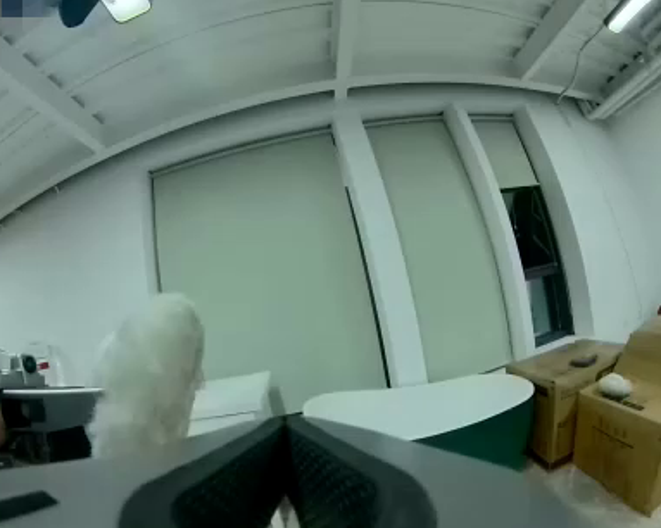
[request] Please give distance of the spot at (440, 414) from pixel (68, 371). Measure in metres. Roughly is fine.
[reply] 2.6 m
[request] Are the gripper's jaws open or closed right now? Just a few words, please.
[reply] Closed, or nearly so
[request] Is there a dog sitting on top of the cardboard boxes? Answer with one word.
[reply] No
[request] Does pixel (453, 252) sit beyond the 0.8 m mark from the camera?
[reply] yes
[request] Estimate depth: pixel (420, 83). Measure in metres. Roughly is fine.
[reply] 1.9 m
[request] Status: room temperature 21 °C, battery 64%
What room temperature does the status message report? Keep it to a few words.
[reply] 21 °C
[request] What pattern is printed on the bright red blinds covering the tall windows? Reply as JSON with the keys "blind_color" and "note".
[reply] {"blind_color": "pale grey-green", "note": "The blinds are not red; they are pale grey-green and look plain, with no printed pattern."}
[request] what is distance of the spot at (440, 414) to the camera
Measure in metres. Roughly is fine.
[reply] 1.2 m
